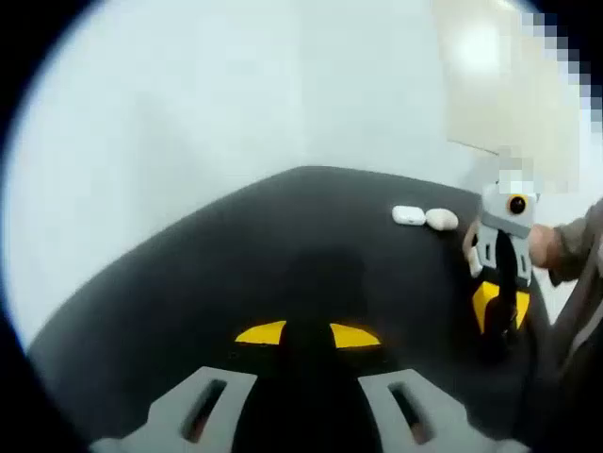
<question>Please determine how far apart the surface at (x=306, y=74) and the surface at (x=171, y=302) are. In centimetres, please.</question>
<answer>Approximately 78.1 cm.</answer>
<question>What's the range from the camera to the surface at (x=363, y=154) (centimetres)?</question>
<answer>Maybe 64.5 cm.</answer>
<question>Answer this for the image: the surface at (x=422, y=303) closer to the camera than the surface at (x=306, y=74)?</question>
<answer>yes</answer>
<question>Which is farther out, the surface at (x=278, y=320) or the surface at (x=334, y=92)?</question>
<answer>the surface at (x=334, y=92)</answer>
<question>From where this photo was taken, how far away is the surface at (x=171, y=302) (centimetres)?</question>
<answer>I'd say 19.3 cm.</answer>
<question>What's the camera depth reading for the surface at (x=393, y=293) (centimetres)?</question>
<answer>About 19.1 cm from the camera.</answer>
